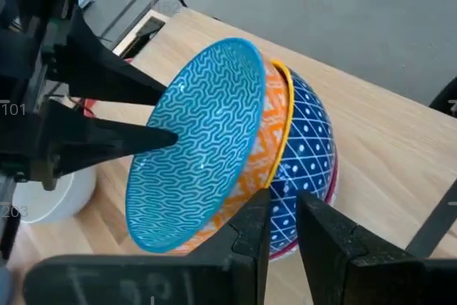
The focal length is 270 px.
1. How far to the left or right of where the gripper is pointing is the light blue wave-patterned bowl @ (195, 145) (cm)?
left: 5.4 centimeters
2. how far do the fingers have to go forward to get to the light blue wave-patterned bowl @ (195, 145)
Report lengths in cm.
9.1 centimeters
